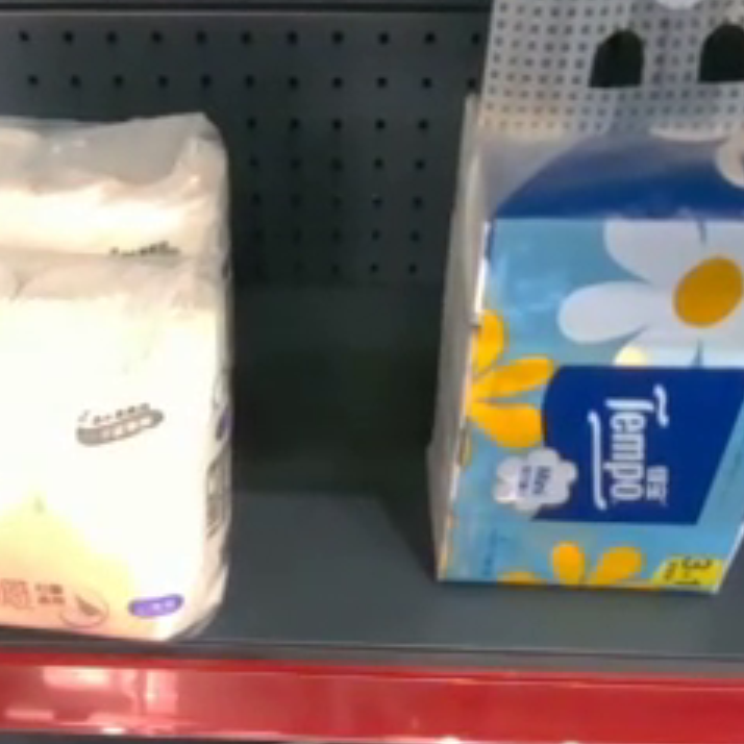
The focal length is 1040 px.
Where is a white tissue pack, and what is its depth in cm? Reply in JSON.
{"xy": [23, 345], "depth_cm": 38.2}
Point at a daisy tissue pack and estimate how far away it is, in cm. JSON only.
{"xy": [661, 229], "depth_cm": 35.2}
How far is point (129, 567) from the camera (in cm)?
43.9
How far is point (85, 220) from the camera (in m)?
0.442
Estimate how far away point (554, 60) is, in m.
0.359
